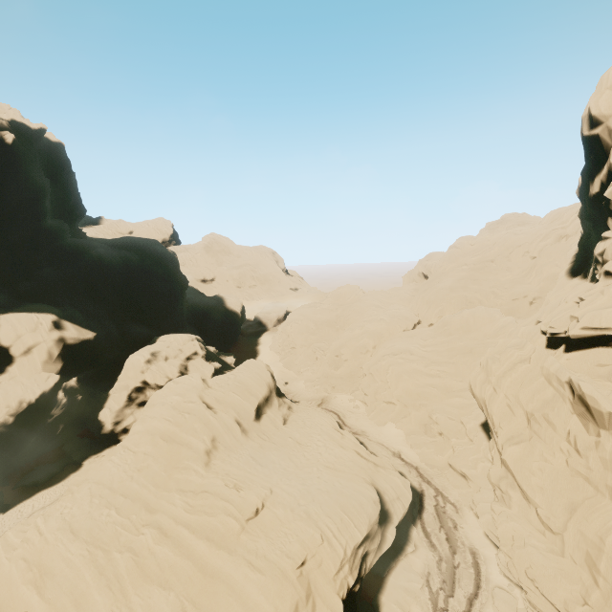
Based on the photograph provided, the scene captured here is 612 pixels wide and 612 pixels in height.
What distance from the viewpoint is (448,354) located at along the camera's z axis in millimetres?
38969

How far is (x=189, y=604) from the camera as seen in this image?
16.1 metres

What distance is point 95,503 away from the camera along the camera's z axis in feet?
69.2

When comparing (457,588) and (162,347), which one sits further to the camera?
(162,347)

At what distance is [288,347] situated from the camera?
64.1 metres

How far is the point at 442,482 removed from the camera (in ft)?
99.8

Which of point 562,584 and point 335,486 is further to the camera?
point 335,486

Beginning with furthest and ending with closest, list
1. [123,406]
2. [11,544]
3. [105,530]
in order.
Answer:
[123,406] → [11,544] → [105,530]

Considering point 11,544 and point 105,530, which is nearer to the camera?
point 105,530

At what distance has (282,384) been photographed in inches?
2119

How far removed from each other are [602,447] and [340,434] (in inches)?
784

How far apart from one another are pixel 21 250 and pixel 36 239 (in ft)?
8.17

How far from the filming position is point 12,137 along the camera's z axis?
37.7m

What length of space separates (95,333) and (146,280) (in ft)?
55.3

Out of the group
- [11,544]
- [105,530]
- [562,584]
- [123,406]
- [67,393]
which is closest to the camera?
[562,584]

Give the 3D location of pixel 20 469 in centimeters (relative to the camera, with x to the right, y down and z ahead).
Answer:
(-3285, 1876, 3522)

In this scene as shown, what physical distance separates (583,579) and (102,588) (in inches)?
966

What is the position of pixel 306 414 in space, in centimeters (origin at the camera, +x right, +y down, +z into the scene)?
(5, 1139, 3212)

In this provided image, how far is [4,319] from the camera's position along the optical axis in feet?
118

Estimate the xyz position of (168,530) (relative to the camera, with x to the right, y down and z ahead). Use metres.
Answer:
(-8.50, 13.89, 18.95)

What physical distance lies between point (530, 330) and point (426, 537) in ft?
63.1

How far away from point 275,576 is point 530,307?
149ft

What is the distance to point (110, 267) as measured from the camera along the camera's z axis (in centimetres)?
5394
